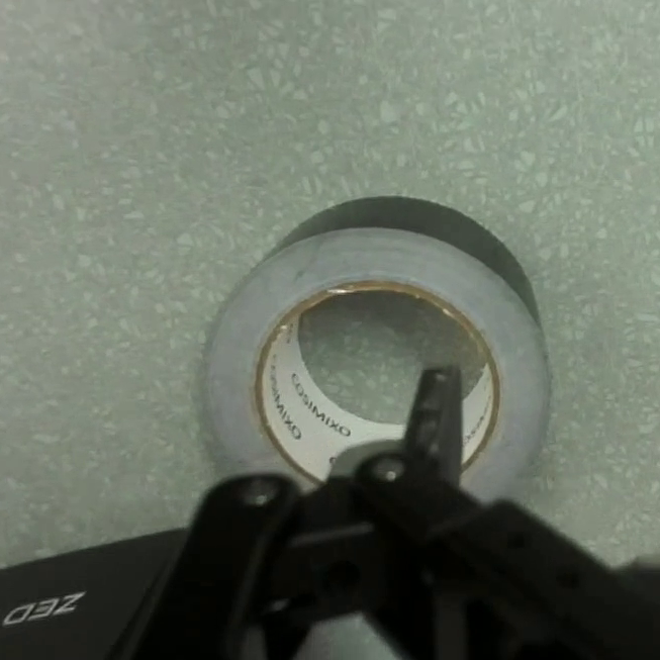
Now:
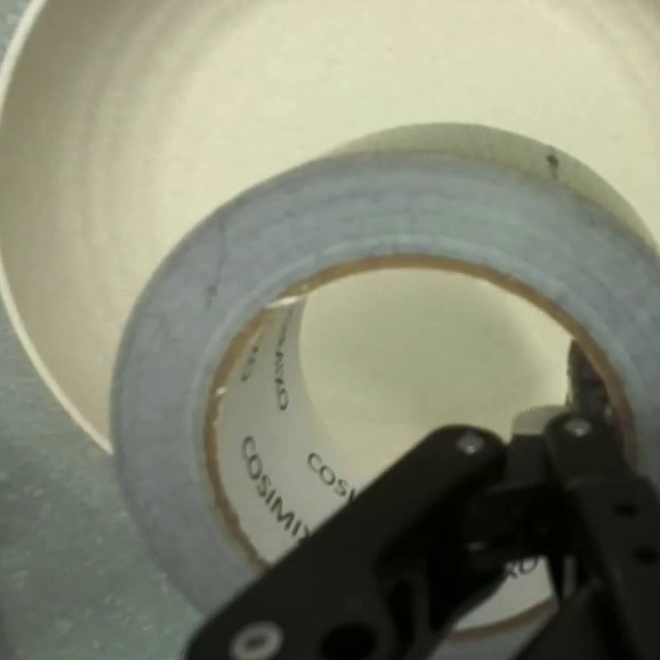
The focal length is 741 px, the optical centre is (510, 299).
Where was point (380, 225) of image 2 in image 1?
moved
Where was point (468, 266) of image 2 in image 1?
moved
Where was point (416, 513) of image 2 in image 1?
on the gripper
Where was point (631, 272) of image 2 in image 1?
moved
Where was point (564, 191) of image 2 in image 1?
moved
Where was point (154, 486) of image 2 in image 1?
moved
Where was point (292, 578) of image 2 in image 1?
on the gripper
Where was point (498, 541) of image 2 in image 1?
on the gripper
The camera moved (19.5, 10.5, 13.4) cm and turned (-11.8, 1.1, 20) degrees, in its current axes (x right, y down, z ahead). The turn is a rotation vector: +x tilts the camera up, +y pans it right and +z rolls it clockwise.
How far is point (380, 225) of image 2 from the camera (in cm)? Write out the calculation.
Match in image 1: it moved, so can't triangulate
Depth ~ 12.4 cm
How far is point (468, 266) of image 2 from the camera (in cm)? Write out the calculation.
Match in image 1: it moved, so can't triangulate
Depth ~ 12.6 cm
